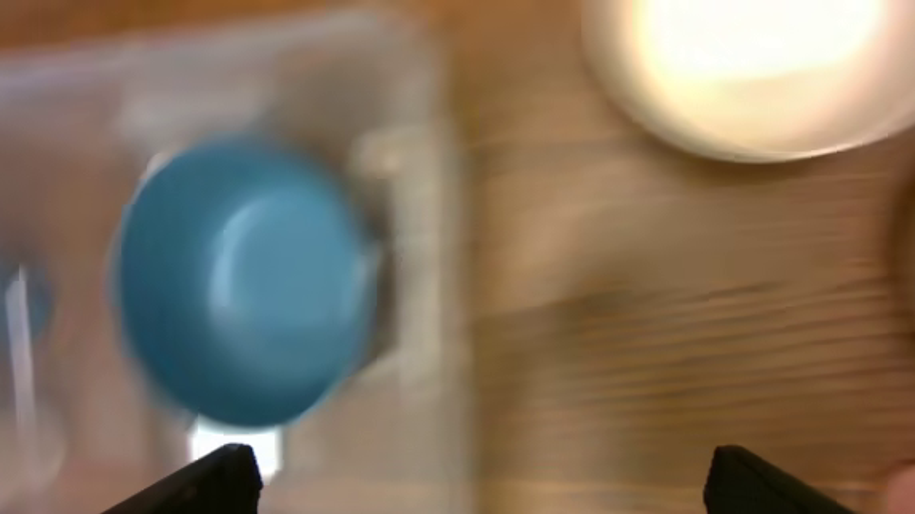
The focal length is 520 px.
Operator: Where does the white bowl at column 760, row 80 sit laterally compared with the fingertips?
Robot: 16.1 cm right
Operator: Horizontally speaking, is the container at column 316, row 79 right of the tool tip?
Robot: no
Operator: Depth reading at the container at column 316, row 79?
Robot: 35.5 cm
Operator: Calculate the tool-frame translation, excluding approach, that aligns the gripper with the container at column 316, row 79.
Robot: 11.0 cm left; 5.3 cm up
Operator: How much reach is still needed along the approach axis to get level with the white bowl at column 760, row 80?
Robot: 24.4 cm
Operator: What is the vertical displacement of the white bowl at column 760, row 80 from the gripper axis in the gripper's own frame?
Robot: 5.6 cm up
